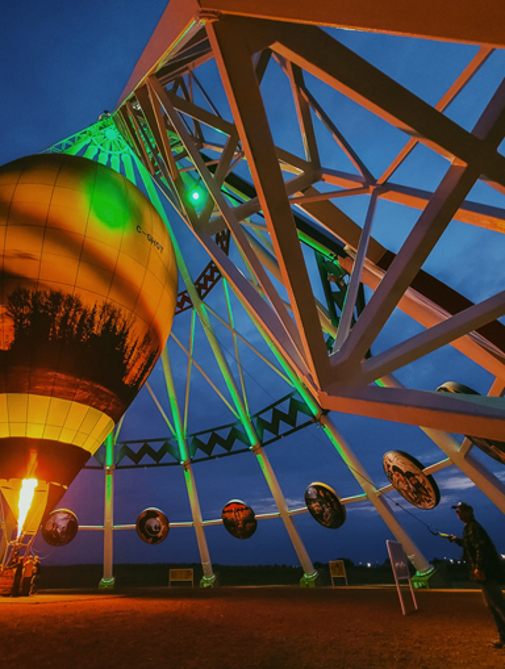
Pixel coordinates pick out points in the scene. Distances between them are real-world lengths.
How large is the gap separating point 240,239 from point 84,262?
413cm

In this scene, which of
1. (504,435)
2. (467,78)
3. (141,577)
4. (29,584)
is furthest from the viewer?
(141,577)

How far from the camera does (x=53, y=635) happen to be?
4.73m

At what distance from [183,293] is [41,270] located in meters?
10.5

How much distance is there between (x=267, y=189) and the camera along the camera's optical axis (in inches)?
135

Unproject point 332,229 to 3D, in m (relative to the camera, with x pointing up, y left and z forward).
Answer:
(2.28, -1.71, 8.60)

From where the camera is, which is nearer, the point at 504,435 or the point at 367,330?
the point at 504,435

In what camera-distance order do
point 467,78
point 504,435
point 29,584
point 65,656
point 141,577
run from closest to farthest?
1. point 504,435
2. point 65,656
3. point 467,78
4. point 29,584
5. point 141,577

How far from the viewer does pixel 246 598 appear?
948 centimetres

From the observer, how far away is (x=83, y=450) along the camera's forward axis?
8.86 m

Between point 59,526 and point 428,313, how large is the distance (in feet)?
64.3

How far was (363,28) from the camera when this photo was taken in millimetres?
1949

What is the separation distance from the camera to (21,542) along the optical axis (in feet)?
31.5

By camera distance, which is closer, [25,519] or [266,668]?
[266,668]

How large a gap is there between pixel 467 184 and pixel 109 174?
8.83m

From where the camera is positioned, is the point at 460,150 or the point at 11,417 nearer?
the point at 460,150

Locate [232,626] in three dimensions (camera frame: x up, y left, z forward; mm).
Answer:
(-4341, 314, 5697)

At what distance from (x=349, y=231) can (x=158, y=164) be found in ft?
18.7

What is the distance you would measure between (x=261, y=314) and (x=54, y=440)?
5.73 metres

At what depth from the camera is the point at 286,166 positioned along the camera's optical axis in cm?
885

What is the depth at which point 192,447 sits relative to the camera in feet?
61.3

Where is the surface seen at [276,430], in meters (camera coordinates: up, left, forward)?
(-4.03, -0.98, 16.28)

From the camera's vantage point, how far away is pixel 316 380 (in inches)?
159
